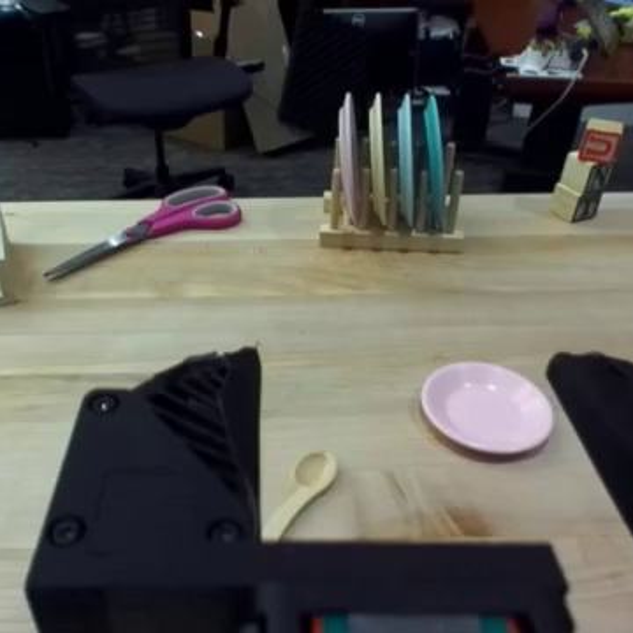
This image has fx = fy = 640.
(1) How far away from the viewer does the spoon sit?
A: 721 millimetres B: 375 millimetres
Solution: B
(2) How wide is the pink plate at column 487, row 407, so I know how far to open the claw?
A: 78 millimetres B: 39 millimetres
Solution: A
(3) How far into the scene is the pink plate at column 487, row 407, counting from the camera?
A: 280 millimetres B: 407 millimetres C: 592 millimetres D: 860 millimetres
Solution: B
